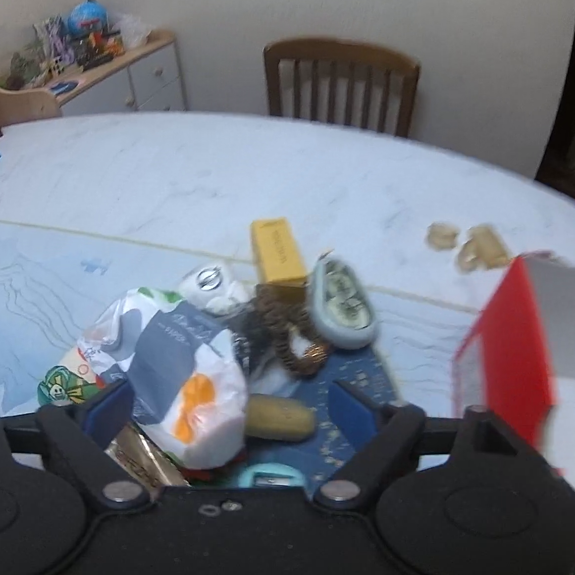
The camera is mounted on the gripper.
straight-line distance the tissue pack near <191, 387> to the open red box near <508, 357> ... 16.8 cm.
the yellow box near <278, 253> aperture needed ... 3.5 cm.
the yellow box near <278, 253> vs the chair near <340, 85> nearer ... The yellow box.
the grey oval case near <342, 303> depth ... 26.7 cm.
